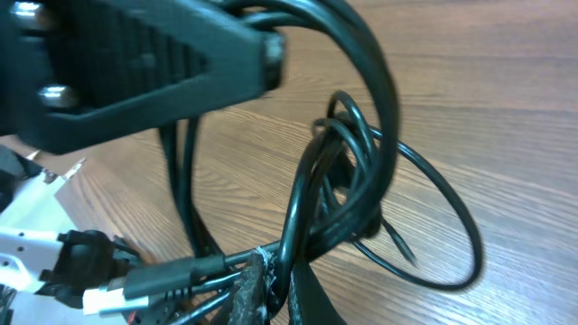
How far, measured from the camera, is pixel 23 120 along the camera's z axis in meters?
0.086

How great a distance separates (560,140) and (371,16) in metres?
0.461

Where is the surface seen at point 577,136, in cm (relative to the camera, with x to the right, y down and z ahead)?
(35.5, -2.9, 35.5)

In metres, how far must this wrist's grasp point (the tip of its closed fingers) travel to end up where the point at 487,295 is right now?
0.317

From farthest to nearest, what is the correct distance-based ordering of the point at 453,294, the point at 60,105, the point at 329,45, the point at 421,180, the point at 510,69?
the point at 329,45, the point at 510,69, the point at 421,180, the point at 453,294, the point at 60,105

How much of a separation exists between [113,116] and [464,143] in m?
0.442

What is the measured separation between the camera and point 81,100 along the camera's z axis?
87 millimetres

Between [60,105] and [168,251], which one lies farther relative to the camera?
[168,251]

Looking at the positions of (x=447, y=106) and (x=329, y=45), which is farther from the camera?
(x=329, y=45)

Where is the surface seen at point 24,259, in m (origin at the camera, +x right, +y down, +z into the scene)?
(-0.300, 0.113, 0.333)

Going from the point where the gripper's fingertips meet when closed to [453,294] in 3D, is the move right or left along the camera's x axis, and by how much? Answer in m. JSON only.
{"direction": "right", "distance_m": 0.183}

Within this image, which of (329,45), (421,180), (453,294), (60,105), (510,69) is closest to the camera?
(60,105)

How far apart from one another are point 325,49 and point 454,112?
0.338m

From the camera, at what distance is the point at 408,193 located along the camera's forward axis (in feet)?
1.317

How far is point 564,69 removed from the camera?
16.15 inches

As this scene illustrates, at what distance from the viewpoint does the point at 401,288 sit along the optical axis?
34.1cm

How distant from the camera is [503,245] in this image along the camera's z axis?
32.3 cm

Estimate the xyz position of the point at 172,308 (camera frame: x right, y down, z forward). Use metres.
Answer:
(-0.165, 0.212, 0.419)

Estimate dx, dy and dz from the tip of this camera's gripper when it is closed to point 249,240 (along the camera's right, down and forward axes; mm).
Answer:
(-58, 92, 370)

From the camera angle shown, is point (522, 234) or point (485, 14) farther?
point (485, 14)

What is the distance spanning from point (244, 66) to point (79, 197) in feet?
2.875

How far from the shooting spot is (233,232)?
487mm

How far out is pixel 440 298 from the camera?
0.320m

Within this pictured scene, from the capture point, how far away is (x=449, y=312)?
0.310m

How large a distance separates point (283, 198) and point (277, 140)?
0.131 m

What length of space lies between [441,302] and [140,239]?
0.522m

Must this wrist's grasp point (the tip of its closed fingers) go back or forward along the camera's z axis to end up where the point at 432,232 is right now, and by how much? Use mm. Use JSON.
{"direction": "forward", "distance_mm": 267}
